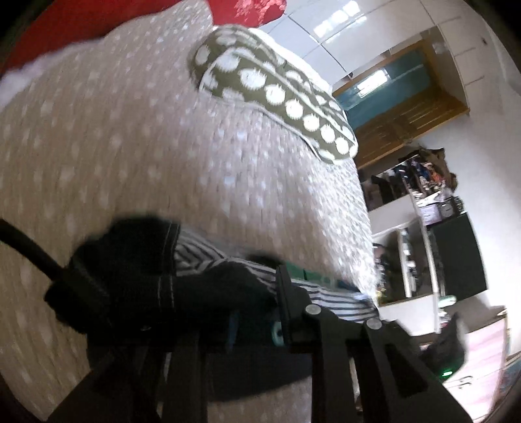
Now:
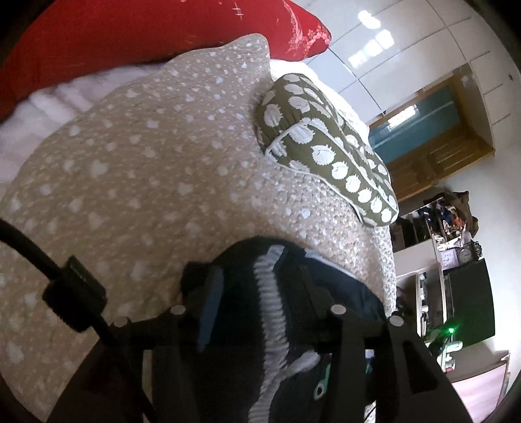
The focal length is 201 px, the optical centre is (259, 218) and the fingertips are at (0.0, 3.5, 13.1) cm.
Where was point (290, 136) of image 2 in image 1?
[218, 66]
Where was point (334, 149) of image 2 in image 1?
[264, 73]
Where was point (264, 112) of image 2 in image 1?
[195, 55]
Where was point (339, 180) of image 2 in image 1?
[278, 106]
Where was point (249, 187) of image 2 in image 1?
[179, 112]
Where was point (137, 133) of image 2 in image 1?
[79, 83]
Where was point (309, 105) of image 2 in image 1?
[235, 40]
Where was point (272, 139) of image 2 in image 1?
[203, 74]
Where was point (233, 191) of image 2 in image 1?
[161, 115]
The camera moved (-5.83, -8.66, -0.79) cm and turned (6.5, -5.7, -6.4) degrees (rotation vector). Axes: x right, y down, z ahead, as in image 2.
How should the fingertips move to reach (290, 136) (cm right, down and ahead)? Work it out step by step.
Same point in image 1: (218, 66)
Lens distortion: too large to triangulate
Depth ≈ 27.0 cm
Right of the camera ≈ 4.6 cm
Down from the camera ≈ -12.0 cm
Offset = (right, down, depth) - fingertips = (4.6, -12.0, 27.0) - (0.0, 3.5, 13.1) = (4.6, -15.5, 13.9) cm
Between the fingers? no
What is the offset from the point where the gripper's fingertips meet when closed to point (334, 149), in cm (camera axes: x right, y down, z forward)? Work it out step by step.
Same point in image 1: (264, 73)
Lens distortion: too large to triangulate
Depth ≈ 28.2 cm
Right of the camera ≈ 11.7 cm
Down from the camera ≈ -10.8 cm
Offset = (right, down, depth) - fingertips = (11.7, -10.8, 28.2) - (0.0, 3.5, 13.1) = (11.7, -14.3, 15.1) cm
Between the fingers? no
